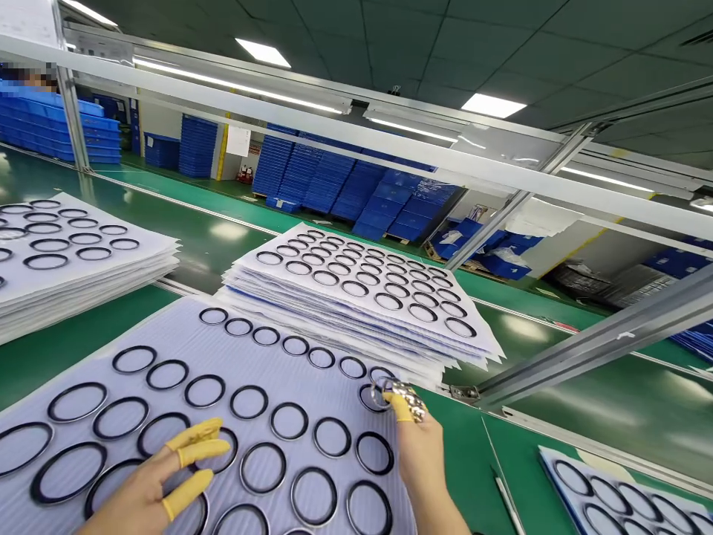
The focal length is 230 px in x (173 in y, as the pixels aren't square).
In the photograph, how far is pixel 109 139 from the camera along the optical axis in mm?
1199

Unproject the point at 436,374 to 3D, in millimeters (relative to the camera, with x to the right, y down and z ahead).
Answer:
(158, 296, 543)

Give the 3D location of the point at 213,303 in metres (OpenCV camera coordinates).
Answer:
(-0.307, 0.105, 0.460)

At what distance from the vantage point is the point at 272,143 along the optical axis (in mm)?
3452

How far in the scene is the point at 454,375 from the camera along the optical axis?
1.270 meters

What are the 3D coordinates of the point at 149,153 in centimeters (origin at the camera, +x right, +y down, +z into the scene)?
(-426.7, -316.7, 402.1)

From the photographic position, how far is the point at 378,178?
3.876m

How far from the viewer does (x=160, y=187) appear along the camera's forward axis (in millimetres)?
1427

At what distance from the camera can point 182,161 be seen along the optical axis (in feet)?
14.203

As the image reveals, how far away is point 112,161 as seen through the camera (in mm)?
1280

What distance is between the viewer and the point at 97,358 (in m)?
0.283

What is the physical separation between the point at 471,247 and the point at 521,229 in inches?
6.82

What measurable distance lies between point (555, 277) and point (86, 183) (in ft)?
27.940

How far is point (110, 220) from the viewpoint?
19.18 inches

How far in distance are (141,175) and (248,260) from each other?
6.616 ft

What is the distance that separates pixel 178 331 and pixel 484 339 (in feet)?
1.811
